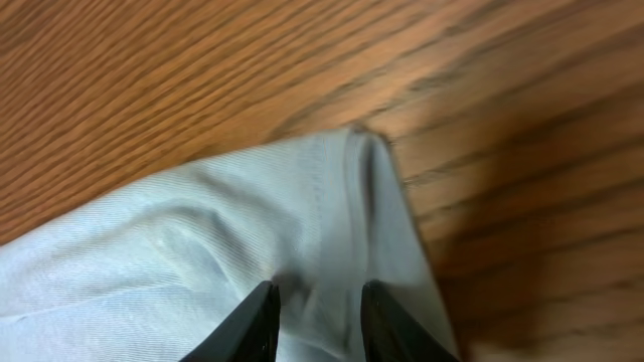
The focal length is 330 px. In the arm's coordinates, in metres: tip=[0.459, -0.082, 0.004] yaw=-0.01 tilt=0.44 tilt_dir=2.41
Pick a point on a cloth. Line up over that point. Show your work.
Cloth: at (126, 278)
Where the gripper would land: (327, 286)
Gap right in the picture ≈ -0.091 m
Gap up in the picture ≈ -0.014 m, after correcting for the viewing angle (in raw pixels, the point is above the landing spot)
Picture right, in the arm's axes = (cos(yaw), sin(yaw)) = (cos(-0.01), sin(-0.01)) = (1.000, -0.010)
Picture up, in the arm's axes = (-sin(yaw), cos(yaw)) = (0.010, 1.000)
Move = gap right × picture right + gap up × picture up = -0.091 × (1.000, -0.010) + (-0.014) × (0.010, 1.000) = (-0.091, -0.013) m
New position = tip + move = (0.459, -0.082) + (-0.091, -0.013) = (0.368, -0.095) m
Distance to move = √((-0.091)² + (-0.013)²) = 0.092 m
Already lined up (within 0.02 m)? 0.092 ≥ 0.02, so no
